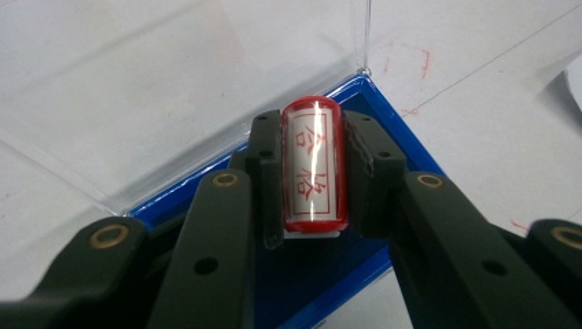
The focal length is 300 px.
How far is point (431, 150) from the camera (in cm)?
16.1
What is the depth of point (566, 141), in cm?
16.6
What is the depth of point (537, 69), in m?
0.18
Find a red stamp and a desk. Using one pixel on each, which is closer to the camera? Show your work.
Red stamp: pixel (313, 165), depth: about 10.1 cm
Desk: pixel (482, 103), depth: about 16.9 cm
Compare the depths: 10.1 < 16.9
Closer: red stamp
